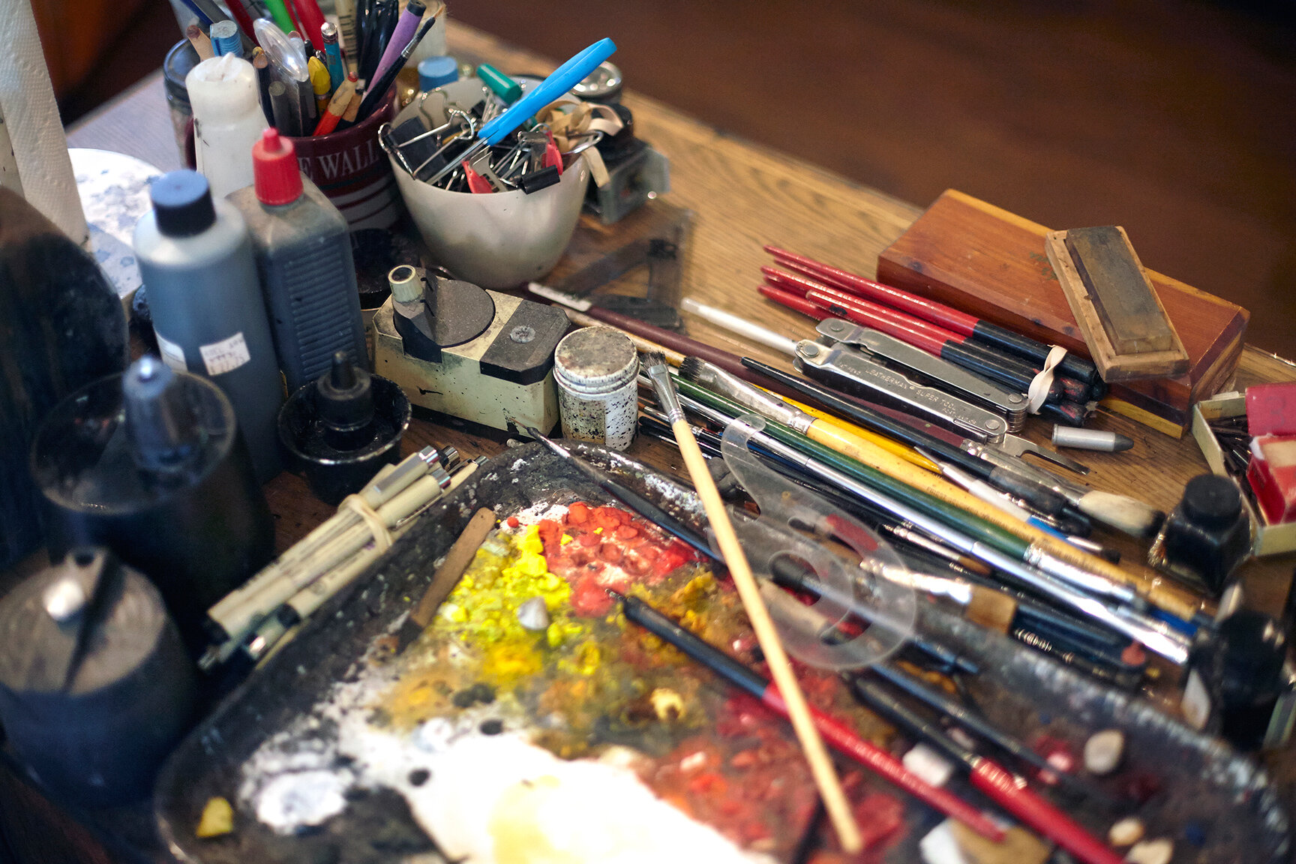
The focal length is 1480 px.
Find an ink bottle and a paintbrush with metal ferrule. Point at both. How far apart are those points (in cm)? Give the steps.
Ink bottle: pixel (210, 304), depth: about 55.6 cm
Paintbrush with metal ferrule: pixel (948, 525), depth: about 60.5 cm
Difference across the image: about 30.0 cm
Depth difference = 60.5 - 55.6 = 4.9 cm
Straight-line distance = sqrt(difference across the image^2 + depth difference^2) = sqrt(30.0^2 + 4.9^2) = 30.4 cm
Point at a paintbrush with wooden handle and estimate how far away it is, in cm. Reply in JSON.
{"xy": [756, 612], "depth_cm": 54.5}
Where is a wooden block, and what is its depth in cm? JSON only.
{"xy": [1041, 311], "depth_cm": 67.8}
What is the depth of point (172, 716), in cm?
51.4
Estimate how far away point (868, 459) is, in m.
0.623
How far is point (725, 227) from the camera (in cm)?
77.7
